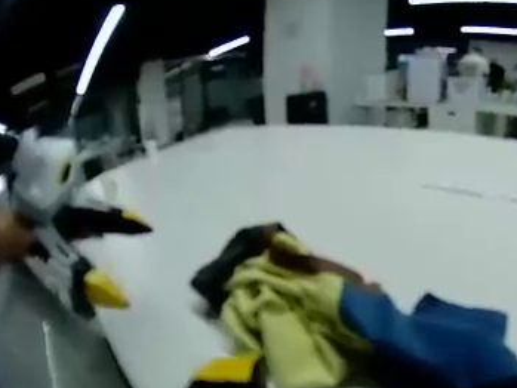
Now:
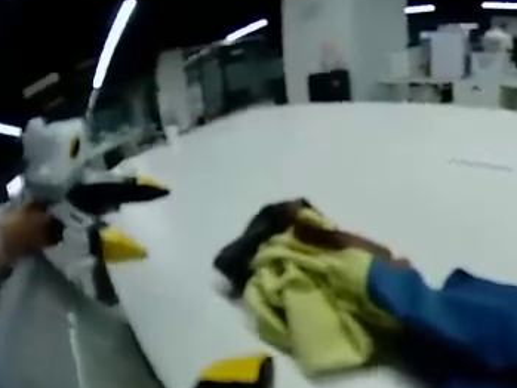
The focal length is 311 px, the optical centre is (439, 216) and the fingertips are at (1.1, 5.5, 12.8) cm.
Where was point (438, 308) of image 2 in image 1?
[409, 332]
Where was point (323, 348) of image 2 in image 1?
[297, 369]
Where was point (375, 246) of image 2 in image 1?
[347, 270]
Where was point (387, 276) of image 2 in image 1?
[359, 299]
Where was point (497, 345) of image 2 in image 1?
[465, 367]
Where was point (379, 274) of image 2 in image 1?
[352, 298]
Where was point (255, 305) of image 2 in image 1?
[232, 326]
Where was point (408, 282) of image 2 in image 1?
[379, 306]
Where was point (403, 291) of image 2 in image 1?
[375, 314]
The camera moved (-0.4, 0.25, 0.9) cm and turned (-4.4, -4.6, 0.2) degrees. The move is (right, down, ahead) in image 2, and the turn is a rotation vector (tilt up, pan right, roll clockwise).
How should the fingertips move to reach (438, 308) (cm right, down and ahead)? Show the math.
Match in image 1: (409, 332)
Lens distortion: small
Without the rotation = (409, 332) rotated by (4.4, 4.6, -0.2) degrees = (435, 305)
Shift in x = 435 − 438 = -3 px, too small to triangulate
Depth ≈ 20.1 cm
Right of the camera ≈ 0.0 cm
Down from the camera ≈ 6.1 cm
Offset = (right, down, depth) − fingertips = (0.0, 6.1, 20.1) − (1.1, 5.5, 12.8) = (-1.1, 0.6, 7.3) cm
Between the fingers? no
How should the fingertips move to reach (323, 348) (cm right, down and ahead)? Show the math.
Match in image 1: (297, 369)
Lens distortion: too large to triangulate
Depth ≈ 20.7 cm
Right of the camera ≈ -8.6 cm
Down from the camera ≈ 9.9 cm
Offset = (right, down, depth) − fingertips = (-8.6, 9.9, 20.7) − (1.1, 5.5, 12.8) = (-9.7, 4.4, 7.9) cm
Between the fingers? no
